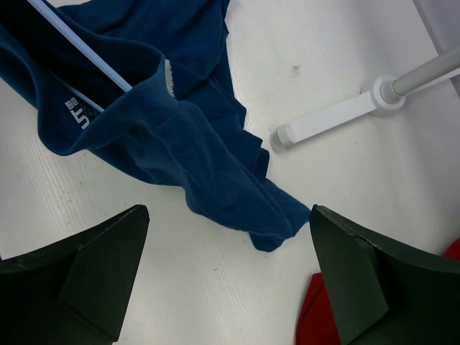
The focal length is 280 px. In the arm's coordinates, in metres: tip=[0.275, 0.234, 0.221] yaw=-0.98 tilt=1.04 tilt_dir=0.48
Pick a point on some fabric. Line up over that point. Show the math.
Fabric: pixel (185, 140)
Where the gripper would land: (221, 212)
Error right in the image ≈ -0.023 m
Error up in the image ≈ 0.036 m
Image right, in the arm's axes = (cos(yaw), sin(yaw)) = (cos(-0.98), sin(-0.98)) = (0.557, -0.830)
Image up, in the arm's axes = (-sin(yaw), cos(yaw)) = (0.830, 0.557)
Move = error right × image right + error up × image up = -0.023 × (0.557, -0.830) + 0.036 × (0.830, 0.557) = (0.017, 0.039) m
Target = tip + move = (0.275, 0.234) + (0.017, 0.039) = (0.292, 0.273) m
Length of the move = √(0.017² + 0.039²) = 0.043 m
Lined up to begin with (within 0.02 m)? 0.043 ≥ 0.02, so no
